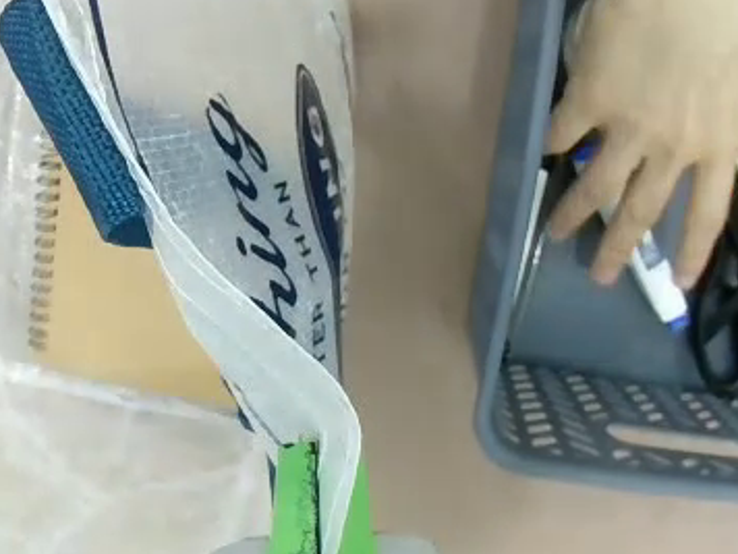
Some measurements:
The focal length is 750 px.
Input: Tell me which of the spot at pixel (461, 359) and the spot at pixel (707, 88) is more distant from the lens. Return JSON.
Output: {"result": "spot at pixel (461, 359)"}
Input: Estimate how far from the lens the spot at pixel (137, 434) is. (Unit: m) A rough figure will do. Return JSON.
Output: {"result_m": 0.37}
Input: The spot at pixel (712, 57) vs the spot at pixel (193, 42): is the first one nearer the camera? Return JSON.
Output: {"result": false}
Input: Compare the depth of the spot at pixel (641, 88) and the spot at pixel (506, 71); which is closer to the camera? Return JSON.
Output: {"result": "spot at pixel (641, 88)"}
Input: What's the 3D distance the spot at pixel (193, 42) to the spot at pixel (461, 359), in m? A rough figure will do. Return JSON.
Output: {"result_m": 0.28}
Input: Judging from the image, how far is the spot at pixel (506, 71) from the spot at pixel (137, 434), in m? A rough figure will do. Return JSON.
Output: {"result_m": 0.27}
